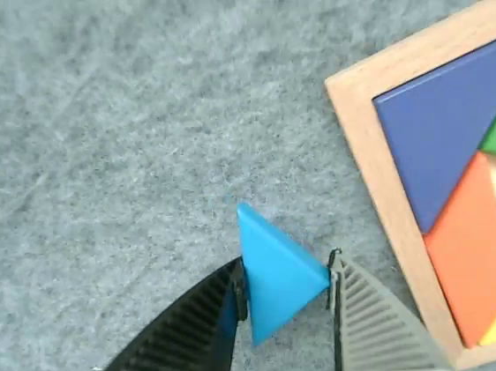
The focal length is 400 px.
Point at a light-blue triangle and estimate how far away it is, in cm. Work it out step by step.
Position in the image: (288, 278)
Edge pixels: (246, 274), (322, 264)
Apparent size = sqrt((322 - 246)^2 + (274 - 264)^2) = 77 px
Physical size: about 2.5 cm
Distance = focal length * physical size / apparent size = 400 * 2.5 / 77 = 13.0 cm
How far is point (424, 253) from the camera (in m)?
0.134
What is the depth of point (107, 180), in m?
0.137
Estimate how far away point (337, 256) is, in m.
0.127
